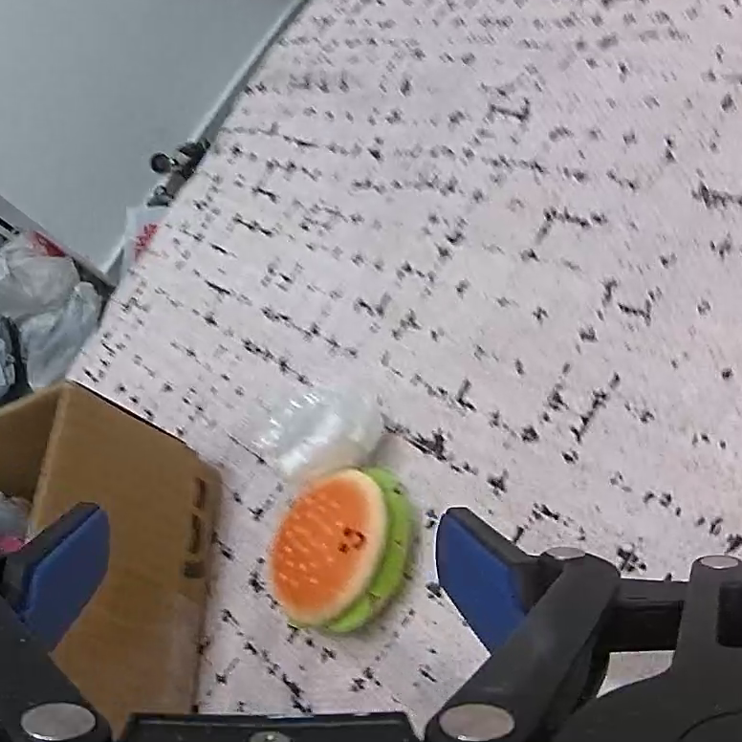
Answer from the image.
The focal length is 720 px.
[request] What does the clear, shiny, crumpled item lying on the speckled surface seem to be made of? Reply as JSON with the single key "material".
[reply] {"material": "plastic"}
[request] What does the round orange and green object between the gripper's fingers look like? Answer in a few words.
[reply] A toy burger
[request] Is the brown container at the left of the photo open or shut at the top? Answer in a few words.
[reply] Open at the top
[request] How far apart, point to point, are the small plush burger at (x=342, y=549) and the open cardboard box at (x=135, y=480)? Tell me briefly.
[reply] My estimate is 9.6 cm.
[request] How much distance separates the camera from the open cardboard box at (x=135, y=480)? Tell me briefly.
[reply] I'd say 28.3 cm.
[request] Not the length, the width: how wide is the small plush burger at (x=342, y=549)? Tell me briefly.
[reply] Something like 5.1 cm.
